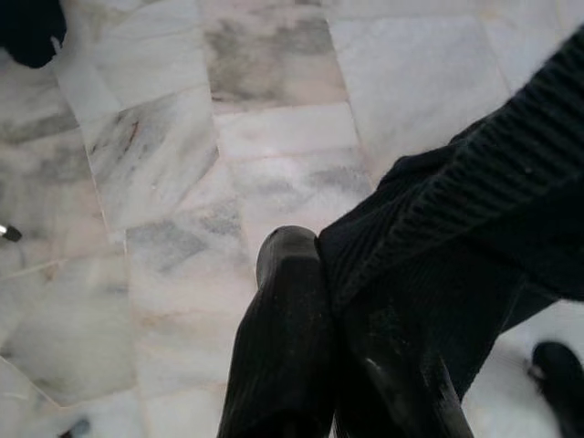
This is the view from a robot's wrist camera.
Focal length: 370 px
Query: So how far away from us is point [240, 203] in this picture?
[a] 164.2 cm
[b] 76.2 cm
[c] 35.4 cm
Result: [b]
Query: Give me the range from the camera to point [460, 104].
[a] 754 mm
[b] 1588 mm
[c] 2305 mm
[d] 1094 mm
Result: [a]
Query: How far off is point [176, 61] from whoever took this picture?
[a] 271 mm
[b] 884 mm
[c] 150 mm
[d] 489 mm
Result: [b]
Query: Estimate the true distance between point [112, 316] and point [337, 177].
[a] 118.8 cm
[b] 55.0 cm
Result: [b]
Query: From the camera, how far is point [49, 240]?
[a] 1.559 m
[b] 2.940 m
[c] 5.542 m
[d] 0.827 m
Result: [d]
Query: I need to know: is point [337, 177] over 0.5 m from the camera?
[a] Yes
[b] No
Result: [a]
